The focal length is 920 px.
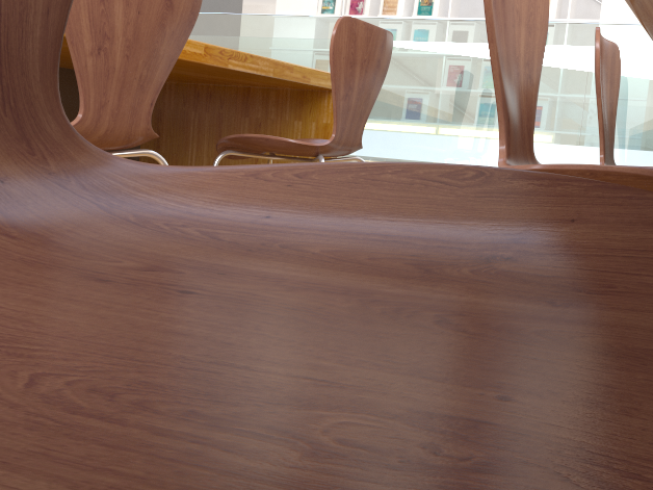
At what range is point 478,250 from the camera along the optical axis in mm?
334

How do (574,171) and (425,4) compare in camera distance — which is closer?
(574,171)

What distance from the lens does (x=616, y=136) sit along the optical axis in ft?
9.07

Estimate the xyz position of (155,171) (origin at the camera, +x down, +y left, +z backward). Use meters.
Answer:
(-0.03, 0.07, -0.38)

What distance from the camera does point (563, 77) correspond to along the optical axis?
280 cm

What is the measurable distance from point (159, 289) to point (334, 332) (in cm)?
6

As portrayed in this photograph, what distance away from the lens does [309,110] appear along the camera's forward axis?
293 cm

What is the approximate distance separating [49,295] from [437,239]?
0.17 metres

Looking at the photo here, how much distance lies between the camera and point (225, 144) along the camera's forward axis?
7.56 ft

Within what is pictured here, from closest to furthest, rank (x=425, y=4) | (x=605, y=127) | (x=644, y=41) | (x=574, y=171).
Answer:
(x=574, y=171)
(x=605, y=127)
(x=644, y=41)
(x=425, y=4)

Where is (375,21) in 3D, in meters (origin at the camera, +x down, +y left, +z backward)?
(-0.71, -0.16, -2.96)

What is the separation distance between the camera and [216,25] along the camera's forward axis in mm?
3142

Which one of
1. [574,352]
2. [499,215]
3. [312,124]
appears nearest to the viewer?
[574,352]

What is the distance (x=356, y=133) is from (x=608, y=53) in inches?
24.7

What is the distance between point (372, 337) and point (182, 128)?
9.79ft

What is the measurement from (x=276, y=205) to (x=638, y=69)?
2.57 metres

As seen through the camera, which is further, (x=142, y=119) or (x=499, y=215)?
(x=142, y=119)

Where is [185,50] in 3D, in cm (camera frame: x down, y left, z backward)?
(-44, 32, -207)

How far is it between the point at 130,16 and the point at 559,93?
174 centimetres

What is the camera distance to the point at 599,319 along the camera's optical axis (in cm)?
25

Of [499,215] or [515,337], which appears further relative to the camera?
[499,215]

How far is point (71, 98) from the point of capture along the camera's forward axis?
2.82 metres

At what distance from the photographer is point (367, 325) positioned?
8.7 inches
